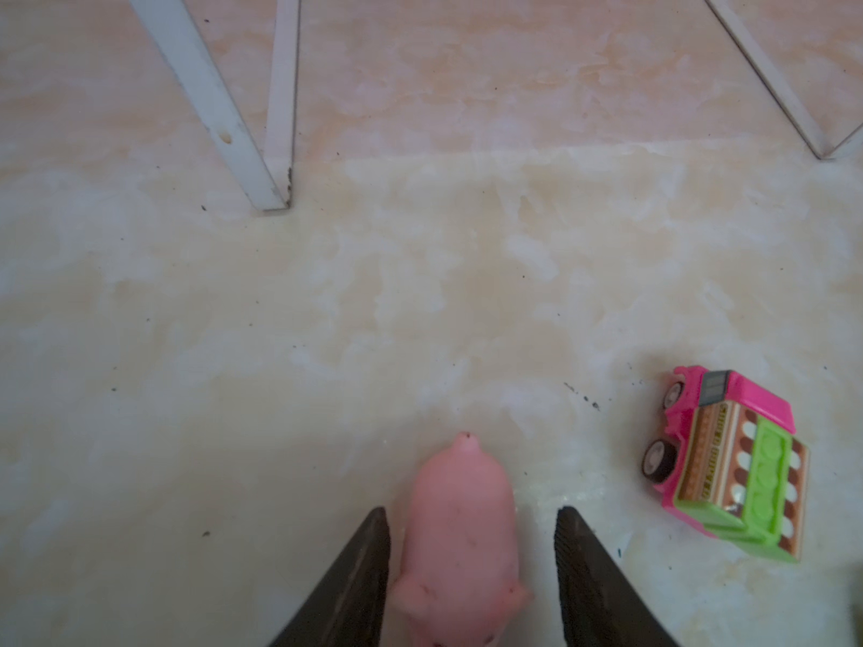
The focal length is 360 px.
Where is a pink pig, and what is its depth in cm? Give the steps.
Position in the image: (458, 591)
Opposite edges: (404, 539), (516, 539)
Size in pixels = 516 − 404 = 112 px
Real size ≈ 2.8 cm
Distance = focal length × real size / size in pixels = 360 × 2.8 / 112 = 9.0 cm
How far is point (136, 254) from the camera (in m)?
0.14
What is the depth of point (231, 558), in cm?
10.2
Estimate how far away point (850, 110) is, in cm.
21.8
